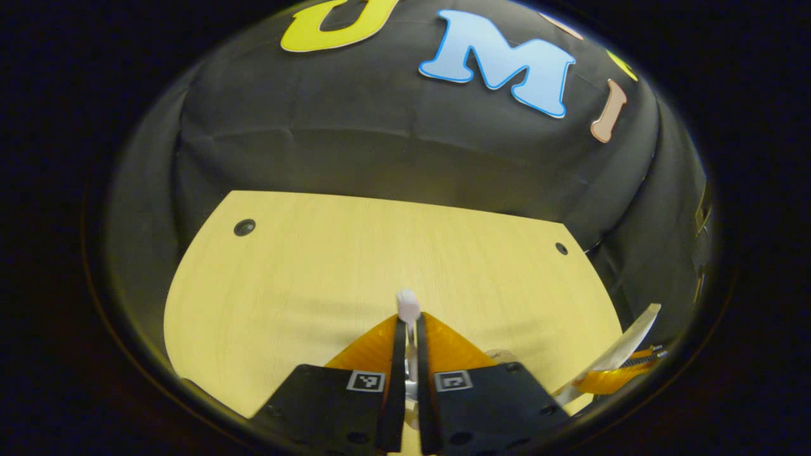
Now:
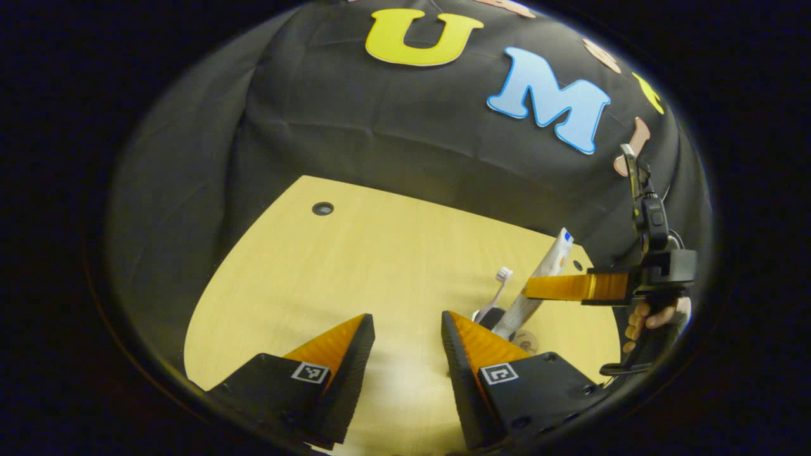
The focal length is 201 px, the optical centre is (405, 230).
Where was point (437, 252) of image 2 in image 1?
[373, 263]
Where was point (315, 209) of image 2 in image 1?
[238, 229]
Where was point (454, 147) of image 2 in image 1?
[385, 129]
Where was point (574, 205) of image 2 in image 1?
[550, 178]
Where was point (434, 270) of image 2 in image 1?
[369, 289]
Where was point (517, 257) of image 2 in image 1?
[481, 248]
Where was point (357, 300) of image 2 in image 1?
[280, 336]
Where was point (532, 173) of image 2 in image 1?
[490, 147]
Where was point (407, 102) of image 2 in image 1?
[323, 88]
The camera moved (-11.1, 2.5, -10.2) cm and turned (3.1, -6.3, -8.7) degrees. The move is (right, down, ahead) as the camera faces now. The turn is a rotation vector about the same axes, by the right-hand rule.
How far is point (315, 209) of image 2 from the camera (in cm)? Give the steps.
In image 1: (238, 229)
Lens distortion: too large to triangulate
Depth by eye ≈ 51.5 cm
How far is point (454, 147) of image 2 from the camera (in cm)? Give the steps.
In image 1: (385, 129)
Lens distortion: too large to triangulate
Depth by eye ≈ 57.1 cm
